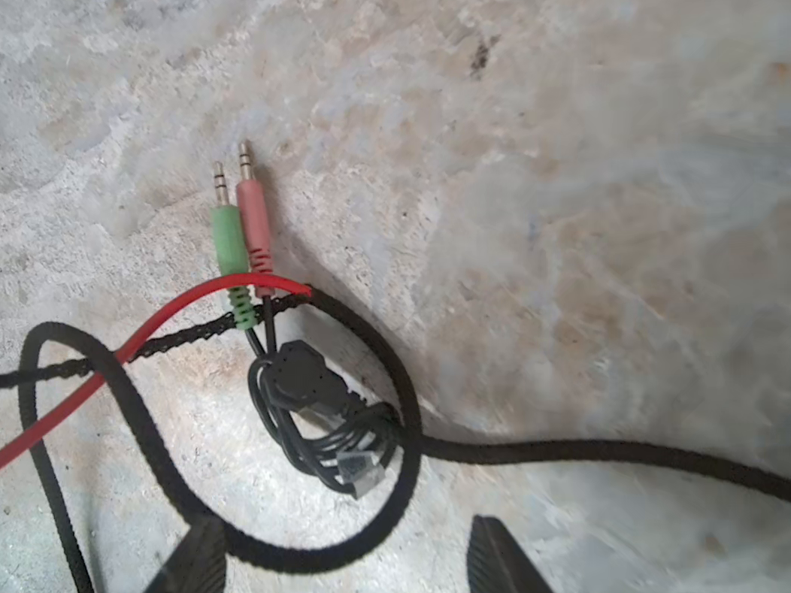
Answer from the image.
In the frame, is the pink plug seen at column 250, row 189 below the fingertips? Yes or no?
no

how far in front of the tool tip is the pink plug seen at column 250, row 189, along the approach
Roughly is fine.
around 0.09 m

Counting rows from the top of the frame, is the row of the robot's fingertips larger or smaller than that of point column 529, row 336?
larger

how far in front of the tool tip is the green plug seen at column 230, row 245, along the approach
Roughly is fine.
around 0.08 m

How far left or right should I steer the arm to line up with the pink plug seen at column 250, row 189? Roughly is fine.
left by 0.03 m

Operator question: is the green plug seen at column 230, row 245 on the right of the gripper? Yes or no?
no

